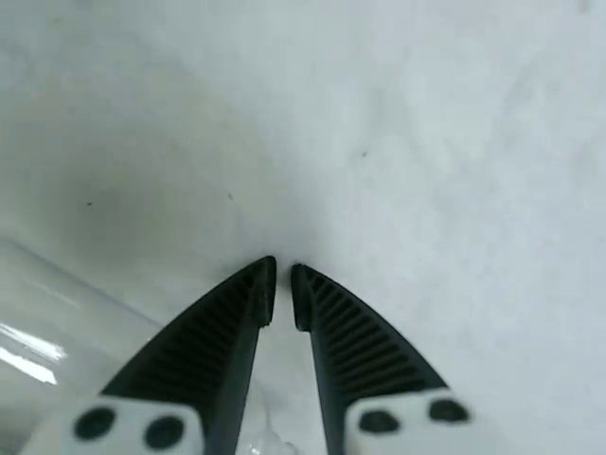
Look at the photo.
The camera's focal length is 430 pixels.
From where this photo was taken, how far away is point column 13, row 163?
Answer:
129 mm
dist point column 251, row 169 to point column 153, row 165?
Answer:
29 mm
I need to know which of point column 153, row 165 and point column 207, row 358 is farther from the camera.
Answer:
point column 153, row 165
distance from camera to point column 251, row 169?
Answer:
132 mm
